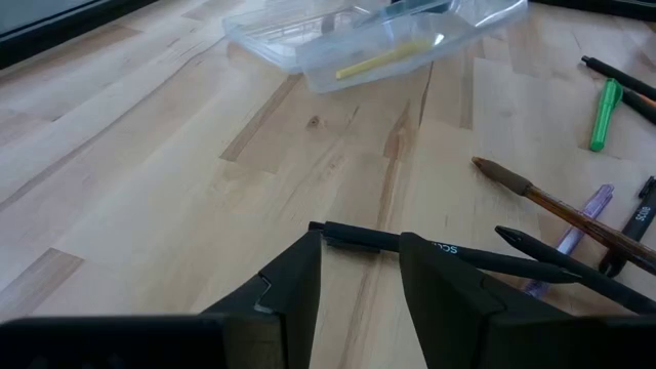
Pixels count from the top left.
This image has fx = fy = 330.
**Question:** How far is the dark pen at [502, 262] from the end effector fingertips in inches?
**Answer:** 4.5 in

